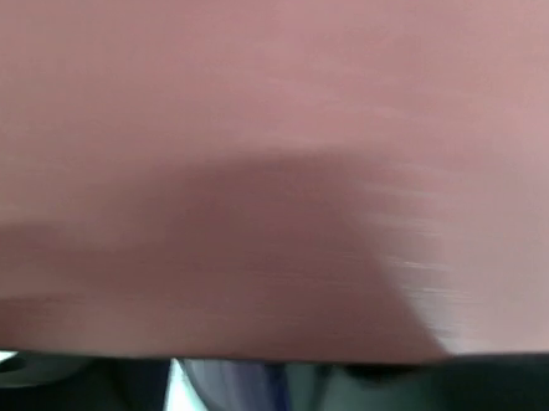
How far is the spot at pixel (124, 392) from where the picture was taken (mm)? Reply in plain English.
The depth of the spot at pixel (124, 392) is 41 millimeters.

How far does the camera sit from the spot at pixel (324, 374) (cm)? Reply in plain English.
The estimated depth of the spot at pixel (324, 374) from the camera is 3.3 centimeters.

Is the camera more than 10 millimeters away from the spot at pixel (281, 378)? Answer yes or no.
Yes

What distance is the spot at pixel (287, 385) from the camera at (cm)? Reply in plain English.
The z-distance from the camera to the spot at pixel (287, 385) is 3.2 centimeters.

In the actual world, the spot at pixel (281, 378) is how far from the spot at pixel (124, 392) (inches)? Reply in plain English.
The spot at pixel (124, 392) lies at a distance from the spot at pixel (281, 378) of about 0.6 inches.

